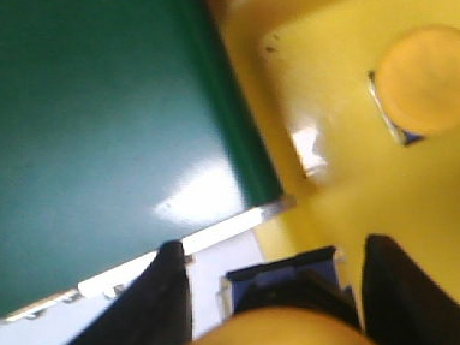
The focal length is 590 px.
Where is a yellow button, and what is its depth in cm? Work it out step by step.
Location: (430, 77)
Edges: (409, 34), (456, 126)
Size in the image = √((456 − 409)² + (126 − 34)²) = 103 px
Physical size ≈ 3.4 cm
Depth = focal length × physical size / size in the image = 590 × 3.4 / 103 = 19.5 cm
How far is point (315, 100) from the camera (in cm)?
27.5
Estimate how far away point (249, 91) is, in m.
0.258
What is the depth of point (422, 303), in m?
0.087
